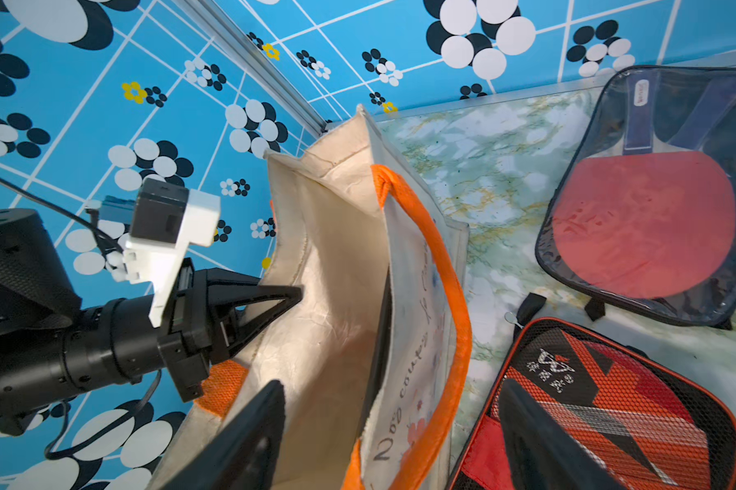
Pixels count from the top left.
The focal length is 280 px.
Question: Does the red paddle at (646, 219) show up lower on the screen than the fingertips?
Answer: No.

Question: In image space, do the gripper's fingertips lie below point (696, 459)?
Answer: No.

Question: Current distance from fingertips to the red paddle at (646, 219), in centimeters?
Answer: 35.5 centimeters.

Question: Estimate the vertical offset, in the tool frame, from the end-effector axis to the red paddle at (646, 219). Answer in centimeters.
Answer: 2.8 centimeters down.

